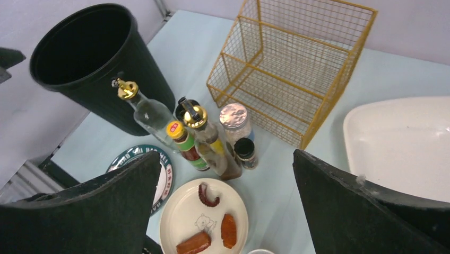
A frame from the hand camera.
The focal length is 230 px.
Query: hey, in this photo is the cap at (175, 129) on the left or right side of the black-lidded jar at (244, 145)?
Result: left
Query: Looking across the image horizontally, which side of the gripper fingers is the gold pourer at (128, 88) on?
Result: left
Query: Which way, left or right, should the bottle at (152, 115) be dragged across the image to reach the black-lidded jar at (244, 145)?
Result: right
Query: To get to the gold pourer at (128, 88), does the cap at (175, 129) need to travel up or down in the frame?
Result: up
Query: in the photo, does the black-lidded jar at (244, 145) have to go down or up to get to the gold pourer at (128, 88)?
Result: up
